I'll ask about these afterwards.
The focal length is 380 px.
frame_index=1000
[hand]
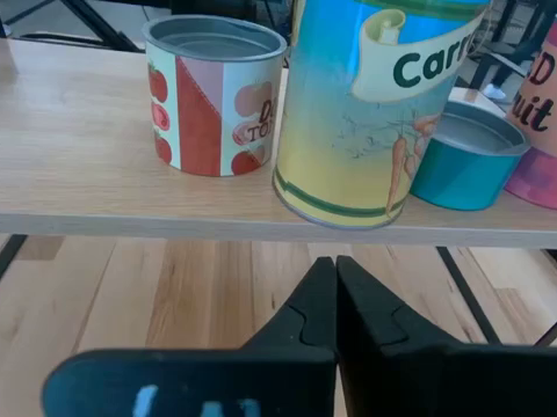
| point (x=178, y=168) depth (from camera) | 185 mm. |
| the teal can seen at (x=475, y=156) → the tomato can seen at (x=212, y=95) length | 120 mm. |
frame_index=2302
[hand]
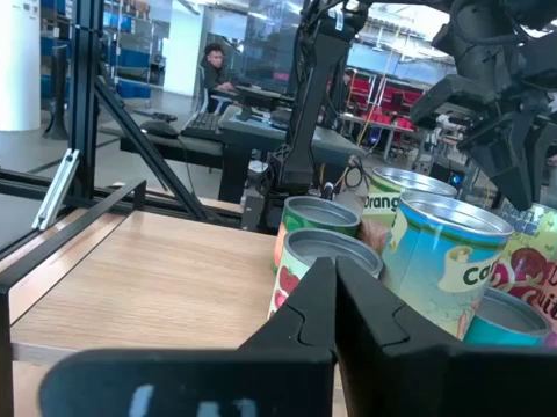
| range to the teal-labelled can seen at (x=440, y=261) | 206 mm. |
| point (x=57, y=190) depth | 651 mm. |
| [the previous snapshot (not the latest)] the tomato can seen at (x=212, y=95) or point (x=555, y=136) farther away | Point (x=555, y=136). |
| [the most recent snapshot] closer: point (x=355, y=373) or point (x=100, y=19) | Point (x=355, y=373). |
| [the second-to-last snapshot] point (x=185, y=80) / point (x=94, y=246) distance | 241 mm. |
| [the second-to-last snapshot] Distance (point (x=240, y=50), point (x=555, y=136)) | 162 mm. |
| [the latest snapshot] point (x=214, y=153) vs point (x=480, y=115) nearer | Point (x=480, y=115). |
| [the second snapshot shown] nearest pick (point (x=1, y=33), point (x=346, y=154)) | Point (x=346, y=154). |
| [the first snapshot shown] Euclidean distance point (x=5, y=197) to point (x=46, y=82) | 121 mm. |
